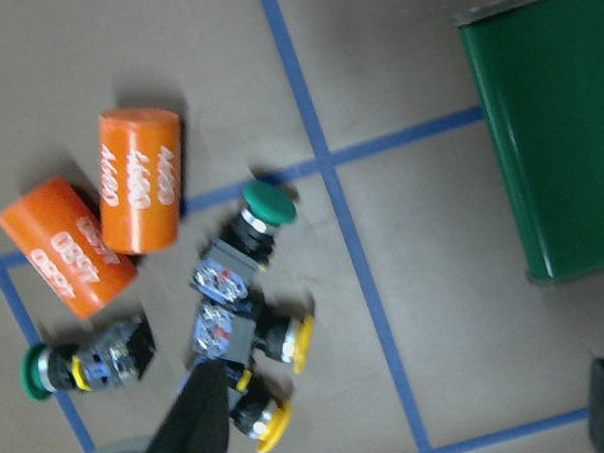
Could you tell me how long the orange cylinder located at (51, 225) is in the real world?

Approximately 8.3 centimeters

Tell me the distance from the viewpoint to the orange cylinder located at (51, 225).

Approximately 35.3 centimeters

